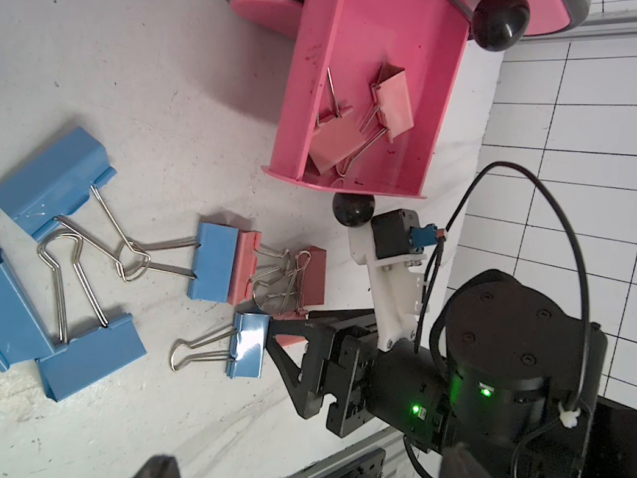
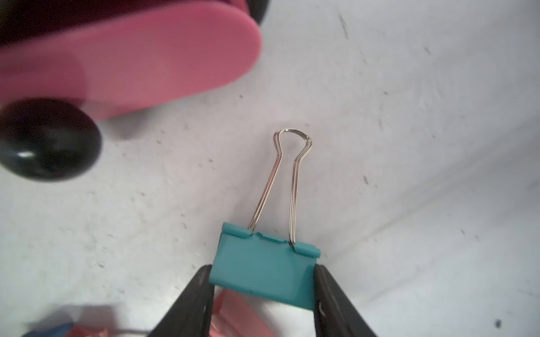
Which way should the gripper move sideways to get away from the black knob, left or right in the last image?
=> right
